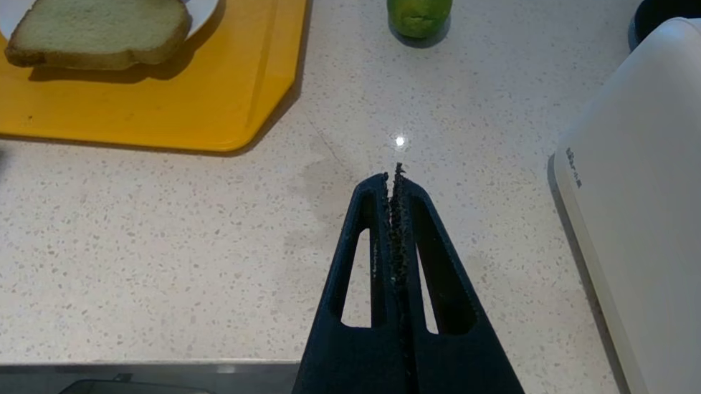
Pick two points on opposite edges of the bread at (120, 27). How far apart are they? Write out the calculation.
Actual size ≈ 14.1 cm
Edge pixels: (19, 23), (187, 30)
Apparent size = √((187 − 19)² + (30 − 23)²) = 168 px
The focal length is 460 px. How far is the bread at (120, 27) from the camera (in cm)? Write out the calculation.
Depth = focal length × actual size ÷ apparent size = 460 × 14.1 ÷ 168 = 38.6 cm
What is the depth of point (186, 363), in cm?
30.4
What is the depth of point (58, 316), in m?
0.31
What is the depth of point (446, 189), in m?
0.38
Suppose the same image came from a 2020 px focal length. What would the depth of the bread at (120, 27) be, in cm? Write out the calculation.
Depth = focal length × actual size ÷ apparent size = 2020 × 14.1 ÷ 168 = 169.5 cm
